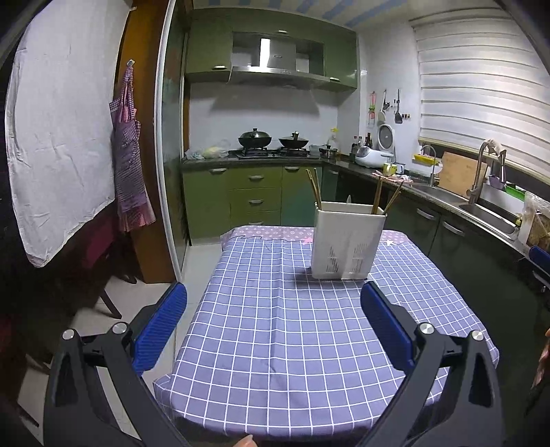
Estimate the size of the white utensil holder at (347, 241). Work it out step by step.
Actual span ≈ 16.8 cm
Edge pixels: (344, 279), (352, 203)
Span in the image = √((352 − 344)² + (279 − 203)²) = 76 px
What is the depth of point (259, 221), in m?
2.026
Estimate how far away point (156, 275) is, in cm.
139.8
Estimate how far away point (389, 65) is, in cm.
138.8
